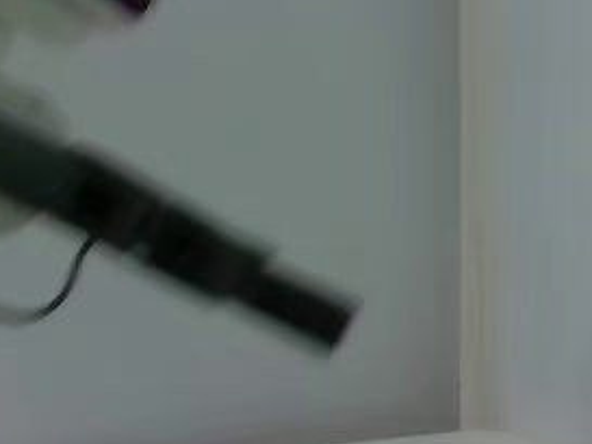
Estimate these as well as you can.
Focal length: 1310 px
What's the distance to the spot at [185, 128] from the camera position? Tell me briefly.
Relative to the camera, the spot at [185, 128] sits at a depth of 0.787 m.
how far the spot at [488, 401] from the spot at [586, 141]
Tell me briefly.
The real-world distance between the spot at [488, 401] and the spot at [586, 141] is approximately 0.214 m.
need distance the spot at [289, 267] to the spot at [348, 83]
Tell me briefly.
A string stretched from the spot at [289, 267] to the spot at [348, 83] would measure 0.123 m.
The spot at [586, 141] — depth? Tell me briefly.
The depth of the spot at [586, 141] is 0.793 m.
Give me the direct distance from the spot at [580, 367] to the spot at [445, 338]. Tell me briefly.
The 3D distance between the spot at [580, 367] and the spot at [445, 338] comes to 0.109 m.
